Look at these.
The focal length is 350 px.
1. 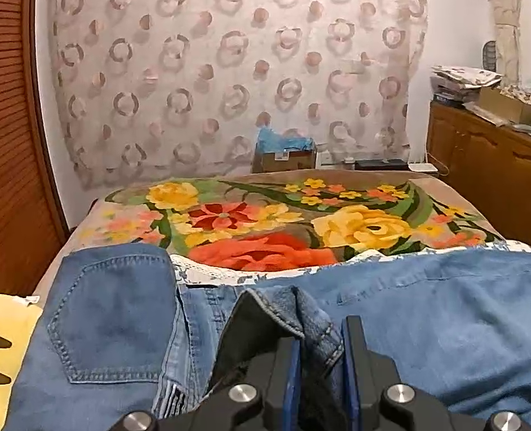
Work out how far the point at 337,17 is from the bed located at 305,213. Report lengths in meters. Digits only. 1.3
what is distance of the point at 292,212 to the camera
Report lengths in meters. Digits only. 1.2
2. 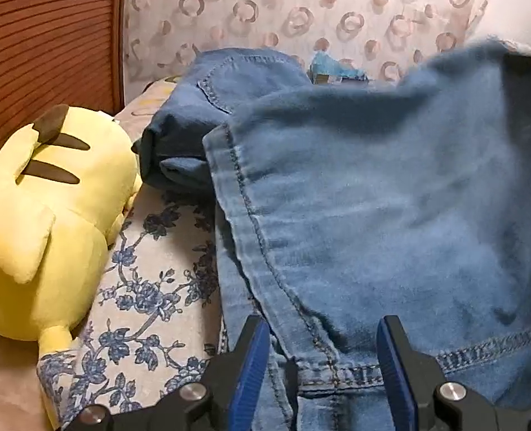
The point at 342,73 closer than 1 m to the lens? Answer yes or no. No
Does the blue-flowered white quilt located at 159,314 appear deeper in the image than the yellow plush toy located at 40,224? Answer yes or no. No
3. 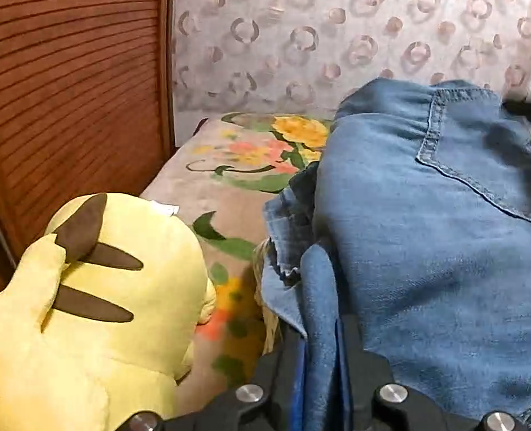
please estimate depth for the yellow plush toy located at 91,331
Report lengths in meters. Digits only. 0.3
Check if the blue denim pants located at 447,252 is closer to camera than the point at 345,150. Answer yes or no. Yes
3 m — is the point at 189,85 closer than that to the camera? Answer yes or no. Yes
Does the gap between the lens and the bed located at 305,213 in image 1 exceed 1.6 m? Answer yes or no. No
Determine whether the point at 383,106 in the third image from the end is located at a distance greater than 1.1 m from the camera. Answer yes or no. Yes
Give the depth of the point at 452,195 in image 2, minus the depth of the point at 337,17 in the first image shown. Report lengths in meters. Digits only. -1.6
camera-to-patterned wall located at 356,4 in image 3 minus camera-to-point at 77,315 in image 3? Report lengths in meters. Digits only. 1.3
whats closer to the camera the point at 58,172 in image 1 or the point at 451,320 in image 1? point at 451,320 in image 1
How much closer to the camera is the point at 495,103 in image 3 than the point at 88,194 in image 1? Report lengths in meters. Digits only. 1.9
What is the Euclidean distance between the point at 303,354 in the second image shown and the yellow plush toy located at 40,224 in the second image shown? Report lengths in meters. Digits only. 0.4
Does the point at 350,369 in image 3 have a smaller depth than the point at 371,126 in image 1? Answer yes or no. Yes
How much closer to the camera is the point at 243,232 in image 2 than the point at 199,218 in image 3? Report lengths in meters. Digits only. 0.5
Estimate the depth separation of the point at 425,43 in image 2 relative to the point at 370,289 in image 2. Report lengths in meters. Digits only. 1.7
